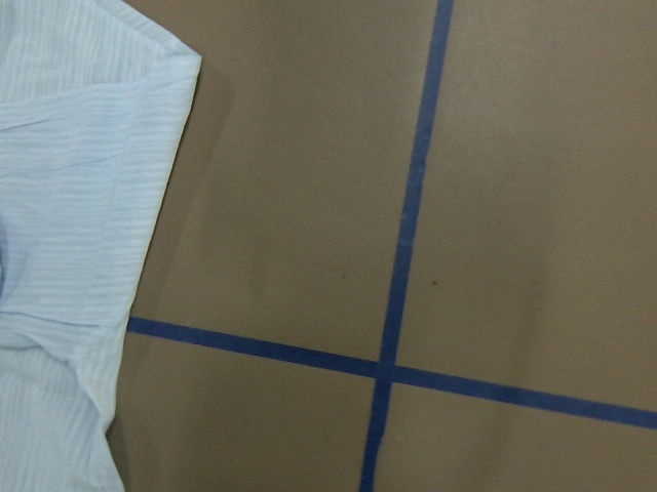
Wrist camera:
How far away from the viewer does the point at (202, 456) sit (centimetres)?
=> I'd estimate 28.3 centimetres.
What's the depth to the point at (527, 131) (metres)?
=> I'd say 0.288 metres.
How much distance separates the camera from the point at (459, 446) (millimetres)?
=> Roughly 273 millimetres.
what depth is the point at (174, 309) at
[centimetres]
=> The depth is 29.4 centimetres.
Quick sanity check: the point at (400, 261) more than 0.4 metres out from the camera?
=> no
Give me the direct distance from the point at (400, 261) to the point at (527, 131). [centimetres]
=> Looks like 11.0 centimetres.
